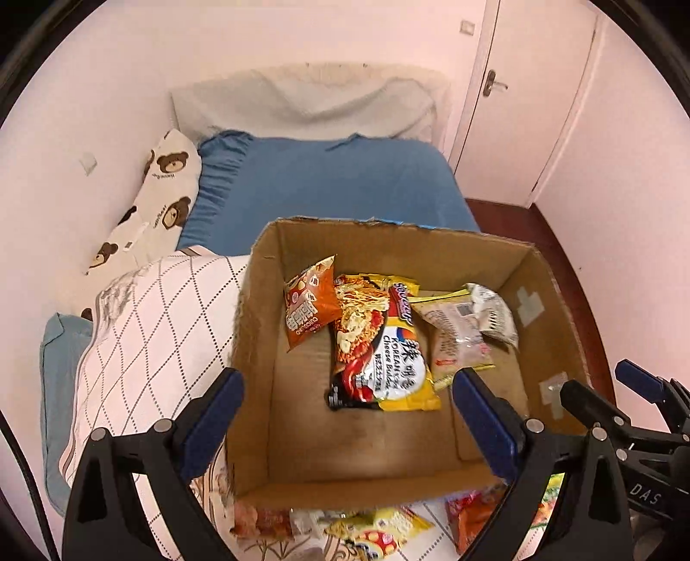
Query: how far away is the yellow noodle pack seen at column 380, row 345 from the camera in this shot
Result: The distance from the camera to the yellow noodle pack seen at column 380, row 345 is 254 millimeters.
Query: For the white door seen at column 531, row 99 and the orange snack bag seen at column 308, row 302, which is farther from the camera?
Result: Between the white door seen at column 531, row 99 and the orange snack bag seen at column 308, row 302, the more distant from the lens is the white door.
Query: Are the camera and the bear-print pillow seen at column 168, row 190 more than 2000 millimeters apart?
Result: No
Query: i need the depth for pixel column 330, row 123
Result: The camera's distance to pixel column 330, row 123 comes out to 1203 millimeters.
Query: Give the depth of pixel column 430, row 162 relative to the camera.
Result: Measured from the camera, pixel column 430, row 162 is 1154 millimeters away.
